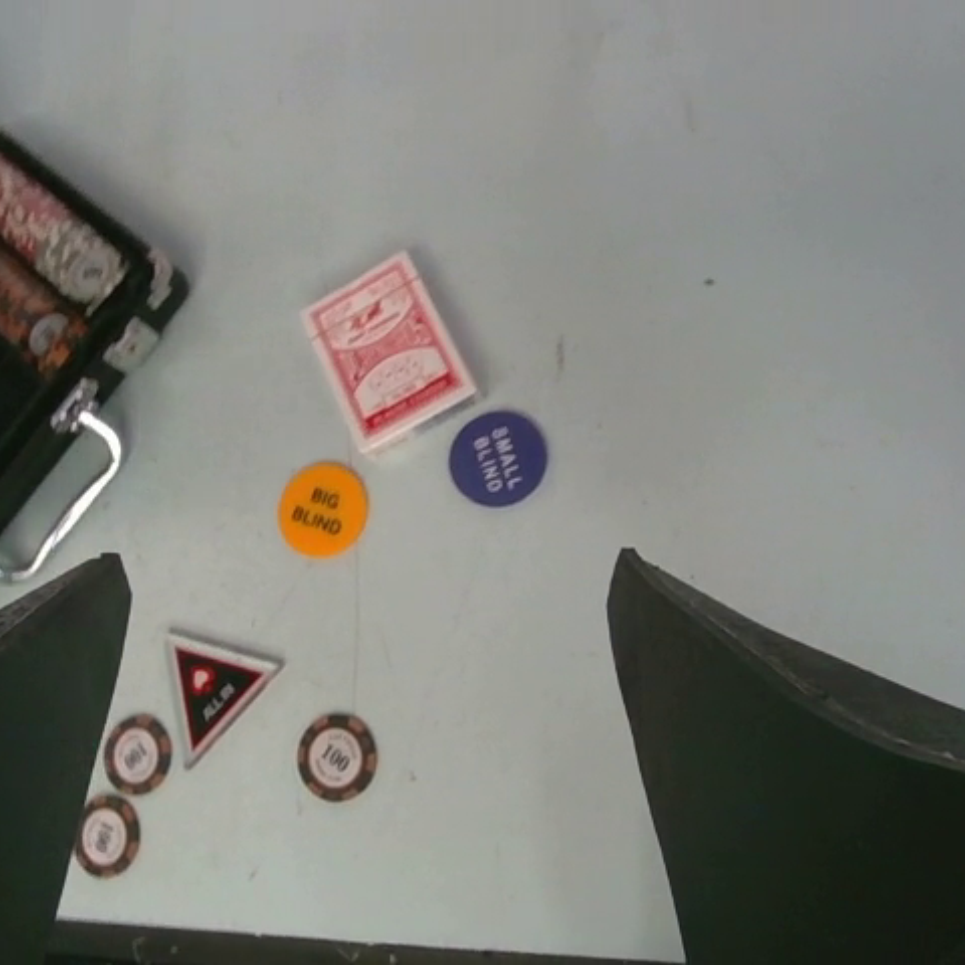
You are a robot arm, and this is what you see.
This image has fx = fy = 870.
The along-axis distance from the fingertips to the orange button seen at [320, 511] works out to 18.7 cm.
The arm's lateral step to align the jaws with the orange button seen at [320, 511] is 2.5 cm left.
